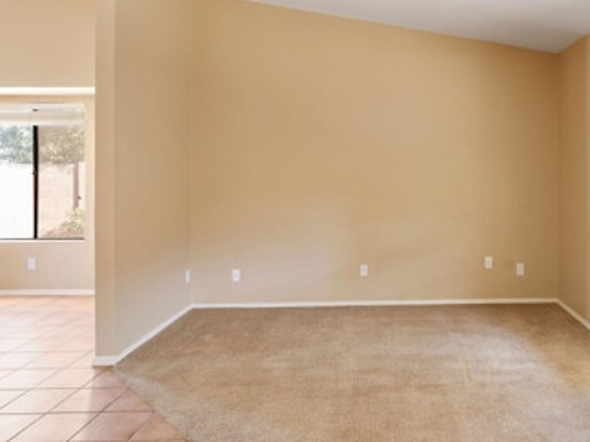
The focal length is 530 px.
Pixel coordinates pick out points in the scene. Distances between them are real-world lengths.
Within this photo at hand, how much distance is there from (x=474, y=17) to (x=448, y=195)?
171 centimetres

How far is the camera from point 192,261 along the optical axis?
17.5 ft

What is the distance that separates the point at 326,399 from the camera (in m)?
3.21

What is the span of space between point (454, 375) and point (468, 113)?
262cm

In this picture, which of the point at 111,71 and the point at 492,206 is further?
the point at 492,206

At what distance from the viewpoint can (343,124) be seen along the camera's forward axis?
5066mm

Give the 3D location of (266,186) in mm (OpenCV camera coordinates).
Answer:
(-233, -349, 5214)

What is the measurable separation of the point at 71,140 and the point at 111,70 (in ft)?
8.80

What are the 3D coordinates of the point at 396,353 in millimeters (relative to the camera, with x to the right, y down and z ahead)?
(750, 947, 3851)

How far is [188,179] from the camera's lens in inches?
207

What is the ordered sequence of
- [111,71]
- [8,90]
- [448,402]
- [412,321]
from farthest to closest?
1. [8,90]
2. [412,321]
3. [111,71]
4. [448,402]

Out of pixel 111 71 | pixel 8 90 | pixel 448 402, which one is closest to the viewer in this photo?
pixel 448 402

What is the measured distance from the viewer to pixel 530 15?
3761 millimetres

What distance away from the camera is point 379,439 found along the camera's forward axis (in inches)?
107

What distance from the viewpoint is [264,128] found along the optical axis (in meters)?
5.16

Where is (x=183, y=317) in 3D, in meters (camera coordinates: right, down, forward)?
(-0.93, 0.83, 5.10)

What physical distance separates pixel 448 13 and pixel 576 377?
9.79 feet

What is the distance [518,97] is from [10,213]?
5587 millimetres

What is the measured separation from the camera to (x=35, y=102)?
246 inches

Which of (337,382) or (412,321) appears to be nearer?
(337,382)

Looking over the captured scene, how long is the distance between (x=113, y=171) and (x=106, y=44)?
87cm

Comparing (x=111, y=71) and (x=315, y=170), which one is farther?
(x=315, y=170)

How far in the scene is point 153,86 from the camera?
4.41 m
